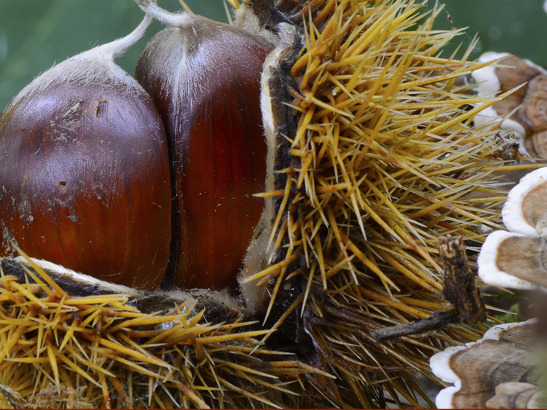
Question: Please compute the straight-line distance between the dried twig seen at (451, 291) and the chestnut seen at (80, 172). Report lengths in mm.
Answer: 44 mm.

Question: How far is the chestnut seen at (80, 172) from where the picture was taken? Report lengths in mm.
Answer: 94 mm.

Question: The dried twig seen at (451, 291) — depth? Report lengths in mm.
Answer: 87 mm.

